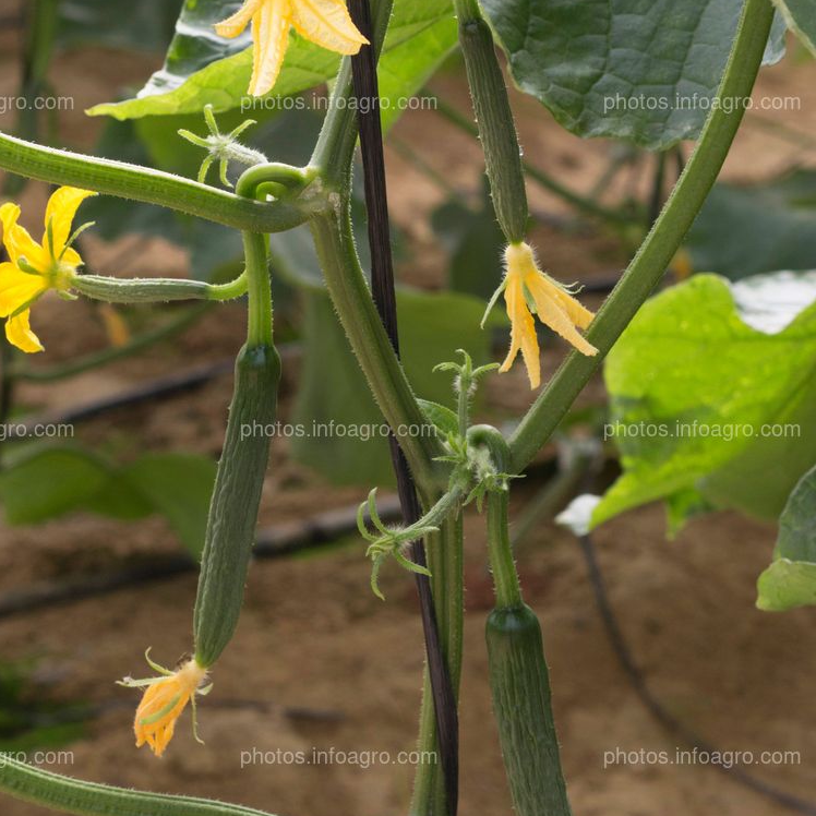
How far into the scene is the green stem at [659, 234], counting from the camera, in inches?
Approx. 27.6 inches.
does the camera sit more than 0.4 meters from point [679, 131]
Yes.
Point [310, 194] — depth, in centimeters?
Approx. 67.3 centimeters.
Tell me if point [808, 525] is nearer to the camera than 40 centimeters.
No.
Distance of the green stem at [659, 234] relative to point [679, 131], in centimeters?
Approx. 5.6 centimeters.
